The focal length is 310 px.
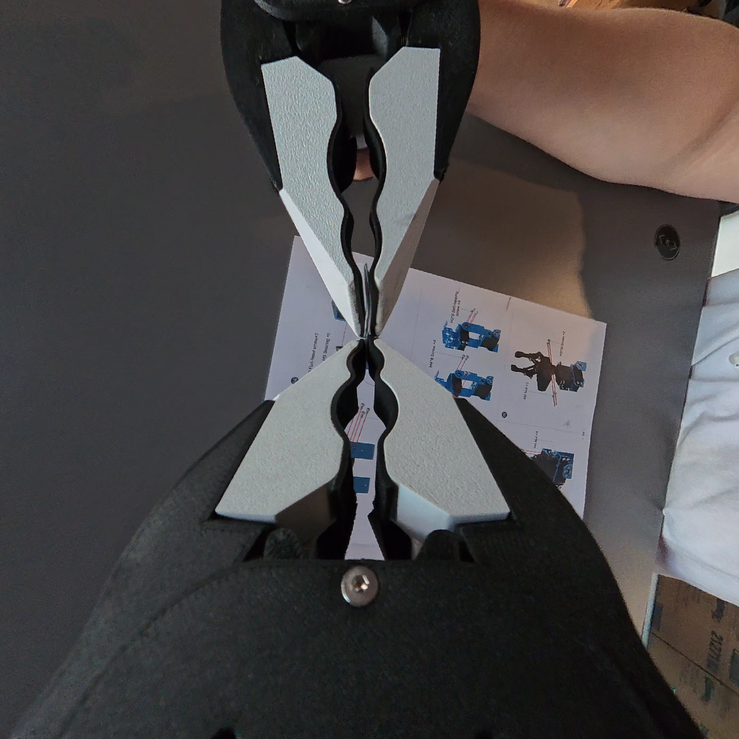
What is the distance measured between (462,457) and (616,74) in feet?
0.973

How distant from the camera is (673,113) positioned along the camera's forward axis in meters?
0.222

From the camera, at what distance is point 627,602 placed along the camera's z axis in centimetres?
29.8

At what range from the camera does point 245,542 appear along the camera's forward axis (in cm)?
6.0

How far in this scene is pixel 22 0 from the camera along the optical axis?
0.572ft

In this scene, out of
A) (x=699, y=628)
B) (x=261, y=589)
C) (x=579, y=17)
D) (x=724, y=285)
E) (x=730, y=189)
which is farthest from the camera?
(x=699, y=628)

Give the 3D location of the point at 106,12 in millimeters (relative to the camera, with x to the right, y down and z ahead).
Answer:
(-157, -213, 185)

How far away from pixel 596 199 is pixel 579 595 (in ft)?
1.148

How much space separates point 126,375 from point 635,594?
0.472m

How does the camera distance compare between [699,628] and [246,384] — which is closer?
[246,384]

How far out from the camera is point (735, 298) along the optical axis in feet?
0.987

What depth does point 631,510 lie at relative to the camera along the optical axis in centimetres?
29.9

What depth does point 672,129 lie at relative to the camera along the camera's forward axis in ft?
0.750

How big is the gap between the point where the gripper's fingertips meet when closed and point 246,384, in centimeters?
10.1

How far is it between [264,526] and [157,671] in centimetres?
2.4

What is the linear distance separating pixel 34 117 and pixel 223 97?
4.11 inches

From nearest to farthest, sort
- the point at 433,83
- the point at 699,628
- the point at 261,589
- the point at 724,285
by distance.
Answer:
the point at 261,589 → the point at 433,83 → the point at 724,285 → the point at 699,628

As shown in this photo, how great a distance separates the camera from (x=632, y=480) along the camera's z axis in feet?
0.981

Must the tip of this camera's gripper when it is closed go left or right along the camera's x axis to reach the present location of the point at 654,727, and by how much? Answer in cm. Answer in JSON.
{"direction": "right", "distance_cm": 3.6}

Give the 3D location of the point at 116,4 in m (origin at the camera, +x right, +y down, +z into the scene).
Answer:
(-0.152, -0.220, 0.186)

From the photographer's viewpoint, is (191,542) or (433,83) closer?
(191,542)

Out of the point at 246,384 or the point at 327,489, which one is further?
the point at 246,384

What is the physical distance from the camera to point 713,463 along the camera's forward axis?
283 mm

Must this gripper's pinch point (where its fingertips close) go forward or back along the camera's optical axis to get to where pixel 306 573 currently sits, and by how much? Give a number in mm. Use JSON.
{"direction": "back", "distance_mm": 101}

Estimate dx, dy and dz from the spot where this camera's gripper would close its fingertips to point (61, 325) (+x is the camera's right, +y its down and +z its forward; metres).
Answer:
(-0.179, -0.011, 0.027)

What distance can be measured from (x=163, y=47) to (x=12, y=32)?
75 millimetres

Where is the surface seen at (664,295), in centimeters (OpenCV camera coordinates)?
(29.4, -7.3, 30.9)
